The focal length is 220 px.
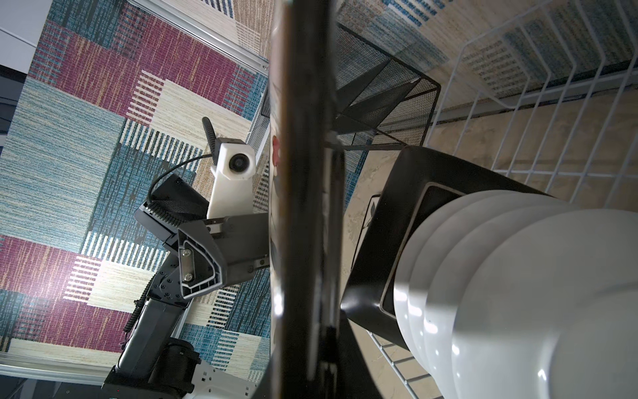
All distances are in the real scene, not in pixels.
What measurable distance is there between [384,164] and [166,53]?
70.0 centimetres

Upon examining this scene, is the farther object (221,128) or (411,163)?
(221,128)

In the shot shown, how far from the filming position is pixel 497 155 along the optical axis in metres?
0.36

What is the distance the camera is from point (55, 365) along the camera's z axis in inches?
26.51

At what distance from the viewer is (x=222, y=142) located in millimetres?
228

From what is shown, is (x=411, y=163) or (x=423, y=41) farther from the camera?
(x=423, y=41)

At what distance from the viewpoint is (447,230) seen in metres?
0.20

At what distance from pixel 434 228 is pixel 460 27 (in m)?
0.31

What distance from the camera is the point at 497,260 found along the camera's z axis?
0.522ft

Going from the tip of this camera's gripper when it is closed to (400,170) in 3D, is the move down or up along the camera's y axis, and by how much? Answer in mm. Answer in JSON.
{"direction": "up", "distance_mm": 77}

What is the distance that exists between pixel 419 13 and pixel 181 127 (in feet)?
2.18

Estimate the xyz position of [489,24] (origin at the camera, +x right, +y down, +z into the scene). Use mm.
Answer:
(240, -222, 308)

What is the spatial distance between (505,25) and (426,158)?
0.773ft

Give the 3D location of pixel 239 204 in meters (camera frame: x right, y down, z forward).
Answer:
(-0.087, 0.009, 0.257)

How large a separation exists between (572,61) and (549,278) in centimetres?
30.9

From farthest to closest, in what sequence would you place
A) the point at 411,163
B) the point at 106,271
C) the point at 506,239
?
1. the point at 106,271
2. the point at 411,163
3. the point at 506,239

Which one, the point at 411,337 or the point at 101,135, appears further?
the point at 101,135

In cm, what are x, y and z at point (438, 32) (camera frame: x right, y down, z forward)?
(19.4, -24.3, 35.3)

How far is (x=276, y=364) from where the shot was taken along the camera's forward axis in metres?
0.07

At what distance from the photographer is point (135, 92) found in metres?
0.64

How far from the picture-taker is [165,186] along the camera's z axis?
277mm

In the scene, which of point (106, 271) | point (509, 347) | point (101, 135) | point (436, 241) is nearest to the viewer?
point (509, 347)

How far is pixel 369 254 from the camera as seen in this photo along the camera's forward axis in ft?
0.80

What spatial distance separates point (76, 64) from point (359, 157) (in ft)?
2.81

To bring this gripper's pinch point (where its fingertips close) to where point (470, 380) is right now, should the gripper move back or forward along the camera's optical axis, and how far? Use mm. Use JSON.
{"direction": "forward", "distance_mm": 59}

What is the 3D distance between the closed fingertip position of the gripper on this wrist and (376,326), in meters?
0.18

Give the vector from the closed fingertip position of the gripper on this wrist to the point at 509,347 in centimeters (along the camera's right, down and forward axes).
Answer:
(12.4, 3.9, 4.7)
